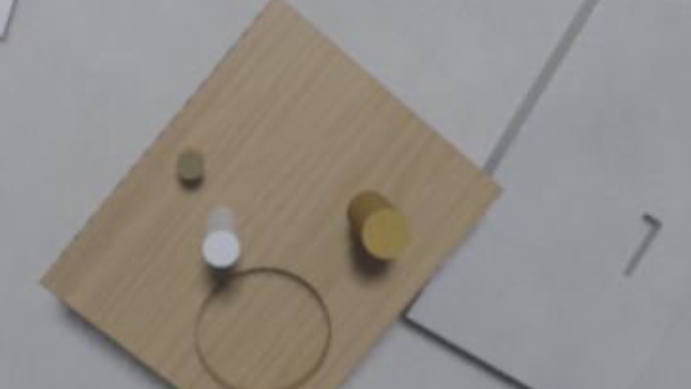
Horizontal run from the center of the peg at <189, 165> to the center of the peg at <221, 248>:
1 inch
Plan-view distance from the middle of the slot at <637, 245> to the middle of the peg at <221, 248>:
7 inches
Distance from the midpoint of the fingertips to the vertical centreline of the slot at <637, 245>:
6 inches
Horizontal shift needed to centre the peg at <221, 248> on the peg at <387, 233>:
2 inches
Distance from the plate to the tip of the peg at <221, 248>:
2 inches
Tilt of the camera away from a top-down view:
11°
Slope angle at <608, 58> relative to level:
0°
